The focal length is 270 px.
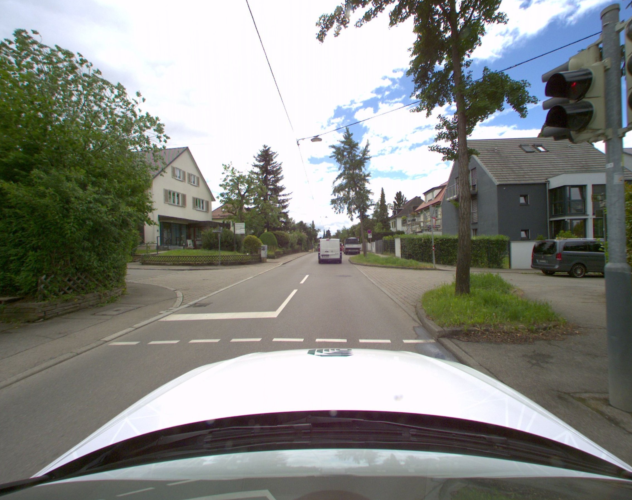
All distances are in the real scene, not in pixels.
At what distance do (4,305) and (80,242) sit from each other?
1698mm

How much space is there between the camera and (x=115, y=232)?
7.43 meters

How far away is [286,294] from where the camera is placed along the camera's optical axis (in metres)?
8.23

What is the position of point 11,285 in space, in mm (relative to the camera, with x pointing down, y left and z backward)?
(849, 7364, -6888)

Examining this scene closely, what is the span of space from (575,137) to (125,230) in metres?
9.80

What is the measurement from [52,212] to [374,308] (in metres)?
7.18

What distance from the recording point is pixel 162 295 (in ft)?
27.1

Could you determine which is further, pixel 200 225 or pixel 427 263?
pixel 200 225

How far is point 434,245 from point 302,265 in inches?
355

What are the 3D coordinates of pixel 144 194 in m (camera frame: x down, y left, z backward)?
(-1.86, 5.84, -9.49)

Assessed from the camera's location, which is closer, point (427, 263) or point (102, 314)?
point (102, 314)

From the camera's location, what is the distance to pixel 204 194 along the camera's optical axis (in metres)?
34.2

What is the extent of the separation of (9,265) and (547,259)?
20.0 meters

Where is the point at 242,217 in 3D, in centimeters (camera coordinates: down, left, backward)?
(-416, 945, -3539)

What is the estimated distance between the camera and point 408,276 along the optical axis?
1217 centimetres

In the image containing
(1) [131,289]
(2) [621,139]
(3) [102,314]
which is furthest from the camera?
(1) [131,289]

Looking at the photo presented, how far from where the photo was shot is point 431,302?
539 centimetres

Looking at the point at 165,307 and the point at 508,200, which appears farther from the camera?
the point at 508,200

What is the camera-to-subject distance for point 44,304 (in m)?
5.78

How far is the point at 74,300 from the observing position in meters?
6.40

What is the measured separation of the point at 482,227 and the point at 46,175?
27.0m

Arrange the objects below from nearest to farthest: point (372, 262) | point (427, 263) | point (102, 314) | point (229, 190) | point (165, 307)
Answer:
point (102, 314)
point (165, 307)
point (427, 263)
point (372, 262)
point (229, 190)

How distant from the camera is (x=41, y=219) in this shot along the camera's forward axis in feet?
19.0
